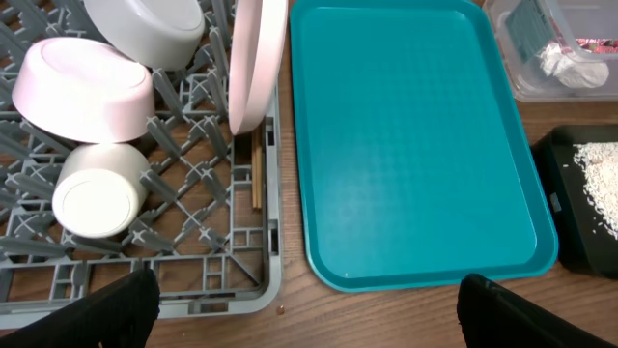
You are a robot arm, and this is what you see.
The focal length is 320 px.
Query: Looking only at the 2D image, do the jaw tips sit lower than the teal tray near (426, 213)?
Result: Yes.
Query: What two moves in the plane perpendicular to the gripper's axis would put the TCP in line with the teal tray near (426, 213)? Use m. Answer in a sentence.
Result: The alignment correction needed for the teal tray near (426, 213) in the gripper's frame is 0.141 m right and 0.136 m down.
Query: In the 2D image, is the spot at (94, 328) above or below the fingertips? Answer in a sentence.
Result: In the 2D image, the spot at (94, 328) is below the fingertips.
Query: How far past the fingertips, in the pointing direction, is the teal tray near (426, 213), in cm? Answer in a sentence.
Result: Projected onto the approach axis, the distance from the fingertips to the teal tray near (426, 213) comes to 24.9 cm.
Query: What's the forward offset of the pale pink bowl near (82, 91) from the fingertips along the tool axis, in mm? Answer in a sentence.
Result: Along where the gripper points, the separation between its tips and the pale pink bowl near (82, 91) is 195 mm.
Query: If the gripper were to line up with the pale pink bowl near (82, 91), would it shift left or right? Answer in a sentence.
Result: In the photo, the pale pink bowl near (82, 91) is found to the left of the gripper.
